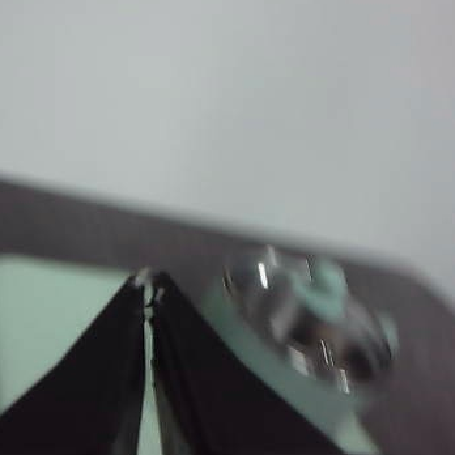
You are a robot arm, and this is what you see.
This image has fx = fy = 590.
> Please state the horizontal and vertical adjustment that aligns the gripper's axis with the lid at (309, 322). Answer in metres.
0.133m right, 0.239m down
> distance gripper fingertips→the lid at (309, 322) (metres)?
0.415m
